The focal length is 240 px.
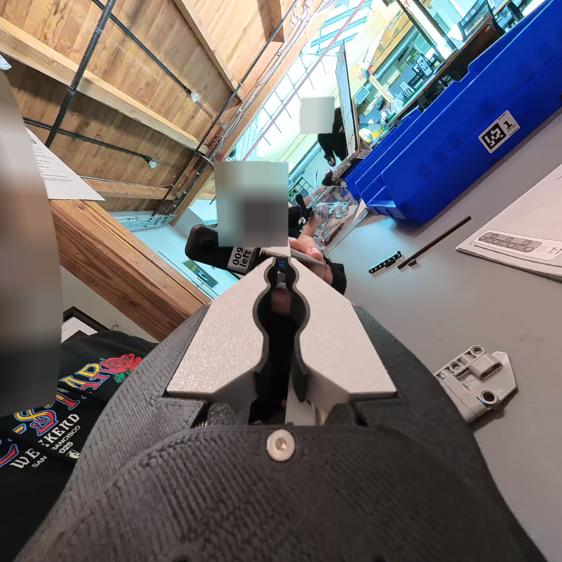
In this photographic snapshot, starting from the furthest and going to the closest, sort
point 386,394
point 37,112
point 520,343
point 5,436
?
point 37,112, point 5,436, point 520,343, point 386,394

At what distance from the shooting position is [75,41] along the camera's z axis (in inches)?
84.95

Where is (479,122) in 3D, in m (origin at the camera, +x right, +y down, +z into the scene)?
(0.256, -0.204, 0.303)

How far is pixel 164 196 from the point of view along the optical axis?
4603mm

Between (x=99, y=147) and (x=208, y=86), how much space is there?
2.06m

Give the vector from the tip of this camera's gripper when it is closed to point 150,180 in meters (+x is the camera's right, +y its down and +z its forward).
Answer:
(-2.473, -1.886, 4.318)

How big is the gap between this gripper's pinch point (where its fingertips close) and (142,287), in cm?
77.7

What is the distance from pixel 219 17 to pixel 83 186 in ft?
12.99

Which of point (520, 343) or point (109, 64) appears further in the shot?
point (109, 64)

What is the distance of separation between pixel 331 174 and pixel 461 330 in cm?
133.6

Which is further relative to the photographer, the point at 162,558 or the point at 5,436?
the point at 5,436

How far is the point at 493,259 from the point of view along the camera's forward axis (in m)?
0.20

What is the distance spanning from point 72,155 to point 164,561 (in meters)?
4.19

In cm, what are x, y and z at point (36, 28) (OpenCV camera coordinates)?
(-198.5, -205.1, 191.6)

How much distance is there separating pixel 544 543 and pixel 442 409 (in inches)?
3.64

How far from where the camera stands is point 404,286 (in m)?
0.28

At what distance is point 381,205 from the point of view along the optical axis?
0.42 metres

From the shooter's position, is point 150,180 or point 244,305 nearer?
point 244,305

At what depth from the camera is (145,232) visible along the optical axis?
176.96 inches

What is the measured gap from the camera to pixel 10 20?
5.832 ft

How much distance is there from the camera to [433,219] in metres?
0.35

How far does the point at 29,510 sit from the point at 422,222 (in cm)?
53.8

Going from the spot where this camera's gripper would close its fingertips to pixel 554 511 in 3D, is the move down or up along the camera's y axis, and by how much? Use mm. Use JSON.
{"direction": "down", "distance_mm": 104}

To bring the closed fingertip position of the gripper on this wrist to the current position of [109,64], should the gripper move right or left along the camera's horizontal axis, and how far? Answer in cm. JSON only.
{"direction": "left", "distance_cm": 185.2}

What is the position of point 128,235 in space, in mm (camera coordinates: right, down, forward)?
(-565, -167, 872)

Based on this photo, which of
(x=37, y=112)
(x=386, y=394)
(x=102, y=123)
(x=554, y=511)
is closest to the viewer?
(x=386, y=394)

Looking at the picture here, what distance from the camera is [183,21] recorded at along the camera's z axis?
2851 millimetres
